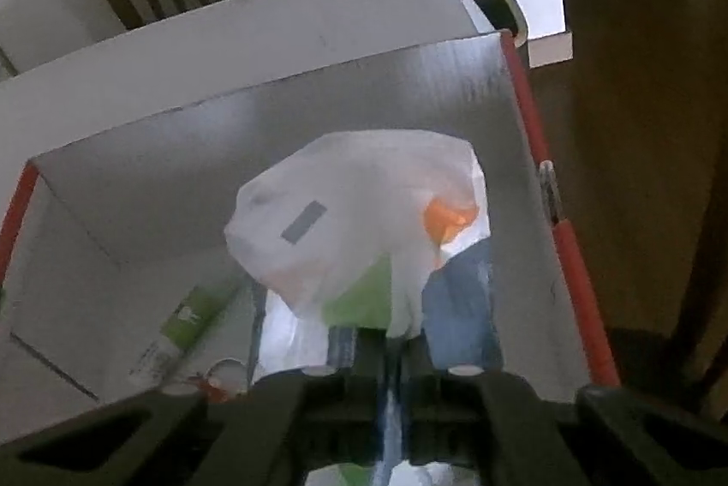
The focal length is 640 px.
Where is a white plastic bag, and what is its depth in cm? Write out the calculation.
Location: (345, 228)
Edges: (225, 234), (488, 234)
Size in the image = 488 - 225 = 263 px
Real size ≈ 6.4 cm
Depth = focal length × real size / size in the image = 640 × 6.4 / 263 = 15.6 cm
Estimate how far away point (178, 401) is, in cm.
8.5
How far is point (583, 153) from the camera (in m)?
1.36
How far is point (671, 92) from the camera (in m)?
1.42
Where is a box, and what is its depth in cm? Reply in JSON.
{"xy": [116, 220], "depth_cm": 37.4}
